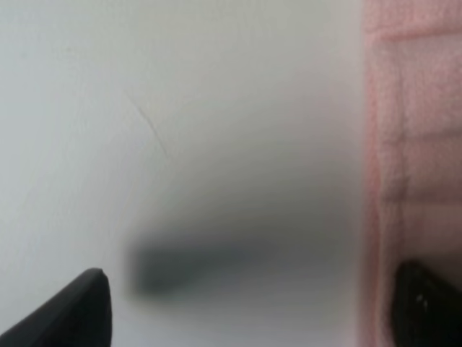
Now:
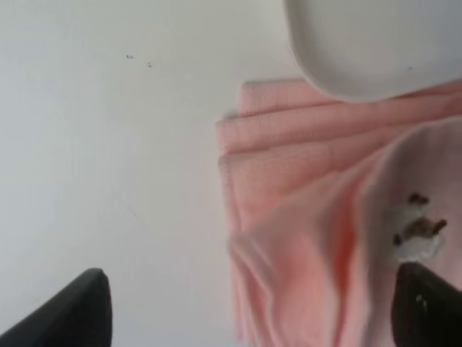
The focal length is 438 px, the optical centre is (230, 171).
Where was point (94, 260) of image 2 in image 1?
[74, 201]
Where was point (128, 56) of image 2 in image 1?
out of view
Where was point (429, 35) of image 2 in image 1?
out of view
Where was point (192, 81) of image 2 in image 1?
out of view
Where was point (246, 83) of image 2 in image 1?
out of view
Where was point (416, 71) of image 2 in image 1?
out of view
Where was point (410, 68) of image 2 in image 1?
out of view
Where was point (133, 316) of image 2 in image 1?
[134, 310]
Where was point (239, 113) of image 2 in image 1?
out of view
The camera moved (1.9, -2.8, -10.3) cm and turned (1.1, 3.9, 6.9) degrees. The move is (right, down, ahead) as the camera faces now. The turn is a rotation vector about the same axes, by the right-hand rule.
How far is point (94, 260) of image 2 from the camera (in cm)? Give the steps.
In image 1: (74, 201)
Lens distortion: small
With the camera's turn undone = (74, 201) rotated by (-1.1, -3.9, -6.9) degrees = (45, 231)
Shift in x = 45 - 94 = -49 px
Pixels from centre = 45 - 230 = -185 px
Depth = (focal length * move right - pixels from centre * move ahead) / shift = (438 * 1.9 - (-185) * (-10.3)) / (-49) = (832.2 - 1905.5) / (-49) = -1073.3 / (-49) = 21.9 cm
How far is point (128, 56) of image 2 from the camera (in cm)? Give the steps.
In image 1: out of view, so can't triangulate
Depth by eye ≈ 19.0 cm
